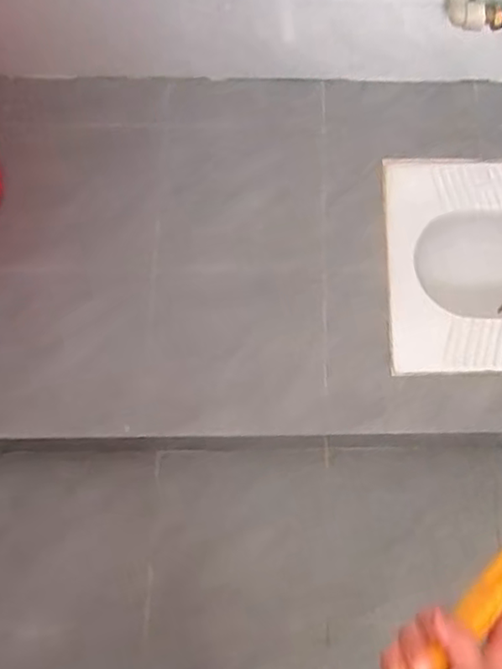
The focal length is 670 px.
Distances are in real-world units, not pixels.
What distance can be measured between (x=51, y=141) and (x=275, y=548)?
880 millimetres

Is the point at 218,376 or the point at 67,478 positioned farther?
the point at 67,478

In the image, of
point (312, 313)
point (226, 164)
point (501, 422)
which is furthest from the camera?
point (226, 164)

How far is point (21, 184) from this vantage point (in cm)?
136.2

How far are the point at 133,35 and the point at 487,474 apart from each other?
104.1 cm

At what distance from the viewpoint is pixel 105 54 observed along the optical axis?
1366mm

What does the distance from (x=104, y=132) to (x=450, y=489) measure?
949mm

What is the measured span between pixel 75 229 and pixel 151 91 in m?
0.321

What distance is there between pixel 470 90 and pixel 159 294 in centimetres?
73.6

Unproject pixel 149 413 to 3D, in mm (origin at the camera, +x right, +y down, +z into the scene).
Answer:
(-165, 136, 1166)

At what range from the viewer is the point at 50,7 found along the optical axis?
1.288m

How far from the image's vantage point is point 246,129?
4.416ft

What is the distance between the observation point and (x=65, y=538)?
125.7 centimetres

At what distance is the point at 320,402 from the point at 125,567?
1.510 feet

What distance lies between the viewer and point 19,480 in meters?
1.302

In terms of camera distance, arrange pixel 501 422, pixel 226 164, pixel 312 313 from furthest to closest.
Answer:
pixel 226 164, pixel 312 313, pixel 501 422

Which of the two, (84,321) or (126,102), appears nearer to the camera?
(84,321)

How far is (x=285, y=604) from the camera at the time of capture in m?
1.143

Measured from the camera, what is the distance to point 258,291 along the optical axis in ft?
4.053

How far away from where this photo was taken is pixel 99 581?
121.8cm

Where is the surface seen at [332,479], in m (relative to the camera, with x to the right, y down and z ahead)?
(0.152, 0.269, 1.213)

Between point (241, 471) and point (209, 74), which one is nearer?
point (241, 471)

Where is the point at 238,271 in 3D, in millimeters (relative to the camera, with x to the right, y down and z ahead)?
(-16, -113, 1258)
